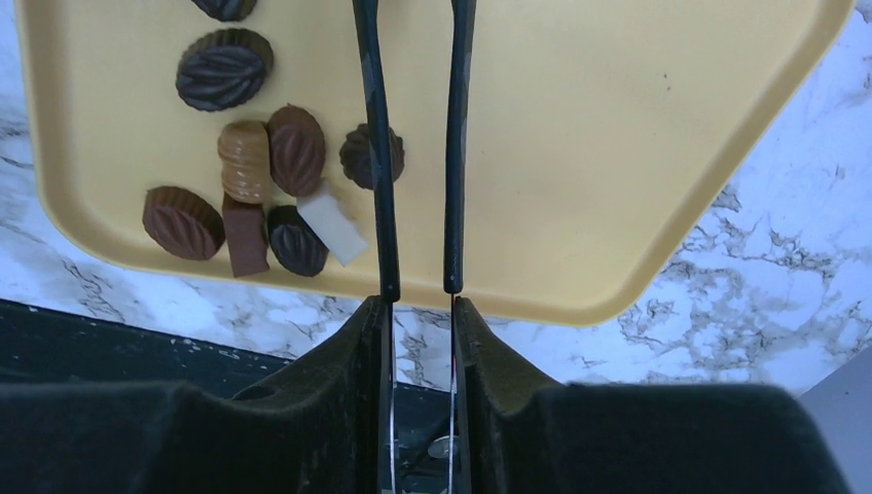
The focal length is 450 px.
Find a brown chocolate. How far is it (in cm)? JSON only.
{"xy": [244, 215], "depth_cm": 18.3}
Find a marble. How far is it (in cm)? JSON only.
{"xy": [752, 313], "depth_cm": 34.7}
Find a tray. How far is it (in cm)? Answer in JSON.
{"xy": [630, 93], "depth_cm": 21.0}
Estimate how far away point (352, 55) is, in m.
0.174
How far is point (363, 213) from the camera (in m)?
0.217
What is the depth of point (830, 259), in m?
0.328
